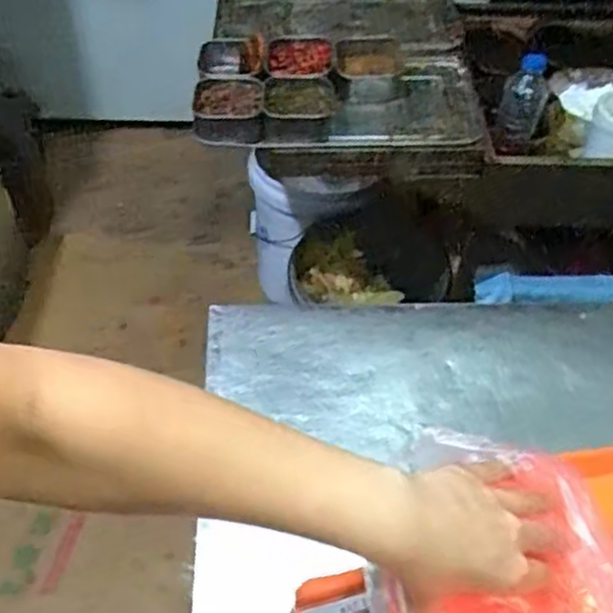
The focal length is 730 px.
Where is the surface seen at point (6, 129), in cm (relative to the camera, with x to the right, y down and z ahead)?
(-82.1, -48.5, 195.4)

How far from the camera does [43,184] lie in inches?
79.96

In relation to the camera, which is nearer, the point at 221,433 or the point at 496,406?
the point at 221,433

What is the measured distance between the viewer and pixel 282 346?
78.5 cm

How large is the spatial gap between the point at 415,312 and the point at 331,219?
2.693ft

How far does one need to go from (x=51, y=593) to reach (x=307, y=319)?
97.8cm

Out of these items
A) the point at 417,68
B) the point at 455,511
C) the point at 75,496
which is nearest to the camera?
the point at 75,496

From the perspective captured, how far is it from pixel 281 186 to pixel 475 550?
1337 millimetres

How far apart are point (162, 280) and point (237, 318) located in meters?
1.24

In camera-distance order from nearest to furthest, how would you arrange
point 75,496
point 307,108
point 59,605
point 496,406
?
point 75,496 → point 496,406 → point 307,108 → point 59,605

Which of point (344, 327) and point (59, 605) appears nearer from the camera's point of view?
point (344, 327)

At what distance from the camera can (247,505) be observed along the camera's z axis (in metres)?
0.38

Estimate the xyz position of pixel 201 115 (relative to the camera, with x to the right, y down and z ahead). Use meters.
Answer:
(-0.163, -0.296, 1.114)

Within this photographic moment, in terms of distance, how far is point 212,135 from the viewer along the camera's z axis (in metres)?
1.14

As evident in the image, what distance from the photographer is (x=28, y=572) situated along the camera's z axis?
1.46 m

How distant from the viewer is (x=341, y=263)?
1.59 meters

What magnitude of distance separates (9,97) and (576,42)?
57.67 inches

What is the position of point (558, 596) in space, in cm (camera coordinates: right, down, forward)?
(17.1, 19.7, 50.6)

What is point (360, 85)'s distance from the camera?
3.820 feet

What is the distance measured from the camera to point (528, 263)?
1.42m

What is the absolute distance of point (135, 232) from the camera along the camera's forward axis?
2055 millimetres

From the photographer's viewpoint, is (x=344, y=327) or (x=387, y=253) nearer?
(x=344, y=327)

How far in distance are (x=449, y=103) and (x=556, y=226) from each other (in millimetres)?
310
